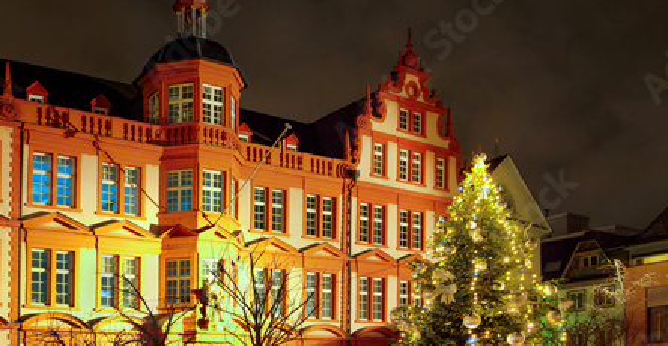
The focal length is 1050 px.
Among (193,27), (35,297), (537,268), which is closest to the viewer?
(35,297)

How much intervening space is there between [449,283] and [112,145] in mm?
22199

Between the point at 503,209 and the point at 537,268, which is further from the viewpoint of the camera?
the point at 537,268

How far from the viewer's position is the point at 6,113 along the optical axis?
38.3m

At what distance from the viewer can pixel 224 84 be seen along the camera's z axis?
43.6 metres

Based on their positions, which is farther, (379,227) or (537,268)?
(537,268)

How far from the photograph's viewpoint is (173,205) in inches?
1654

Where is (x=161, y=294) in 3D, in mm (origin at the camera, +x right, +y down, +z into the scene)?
(-6830, 4801, 41328)

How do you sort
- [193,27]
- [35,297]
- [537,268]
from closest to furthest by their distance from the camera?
[35,297], [193,27], [537,268]

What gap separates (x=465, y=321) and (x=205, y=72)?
78.4ft

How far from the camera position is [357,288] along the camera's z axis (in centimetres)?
4844

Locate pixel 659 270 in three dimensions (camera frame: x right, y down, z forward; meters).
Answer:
(16.40, 4.89, 52.92)

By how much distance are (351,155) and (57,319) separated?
16.3 meters

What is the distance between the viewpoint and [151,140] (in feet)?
138

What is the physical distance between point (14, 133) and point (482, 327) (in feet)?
75.1

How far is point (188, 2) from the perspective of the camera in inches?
1790

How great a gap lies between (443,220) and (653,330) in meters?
33.7

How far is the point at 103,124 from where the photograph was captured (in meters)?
40.8

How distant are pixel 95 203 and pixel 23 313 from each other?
5088 mm

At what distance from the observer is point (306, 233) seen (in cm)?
4673

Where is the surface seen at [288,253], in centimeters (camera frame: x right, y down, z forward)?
(-198, 347, 4508)

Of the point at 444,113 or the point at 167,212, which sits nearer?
the point at 167,212

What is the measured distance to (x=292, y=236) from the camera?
4597 cm
